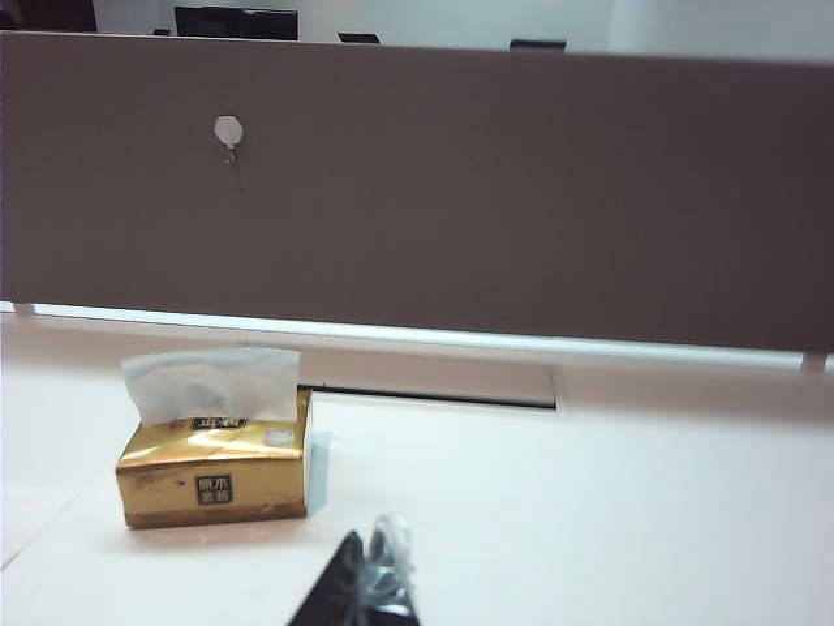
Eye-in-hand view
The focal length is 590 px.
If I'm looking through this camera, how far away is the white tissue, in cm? approx. 47.9 cm
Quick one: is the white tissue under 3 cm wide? no
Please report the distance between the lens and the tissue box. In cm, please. approx. 43.8 cm
